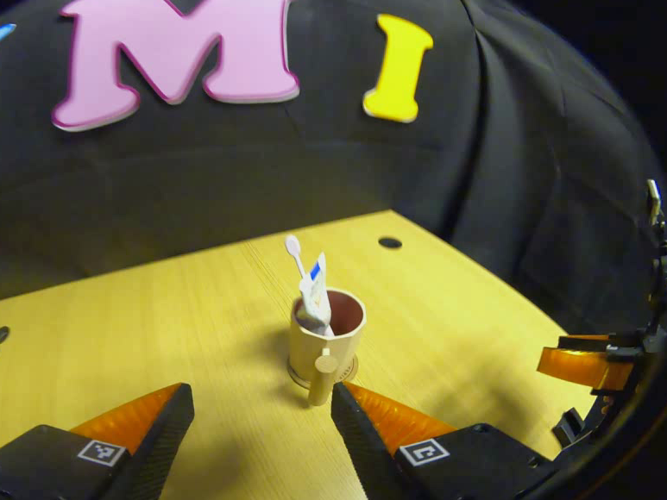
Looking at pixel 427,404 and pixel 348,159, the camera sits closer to pixel 427,404.
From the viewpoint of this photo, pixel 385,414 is 9.8cm away.
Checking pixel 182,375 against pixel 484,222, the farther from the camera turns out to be pixel 484,222.
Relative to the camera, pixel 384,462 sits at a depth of 6.5cm.
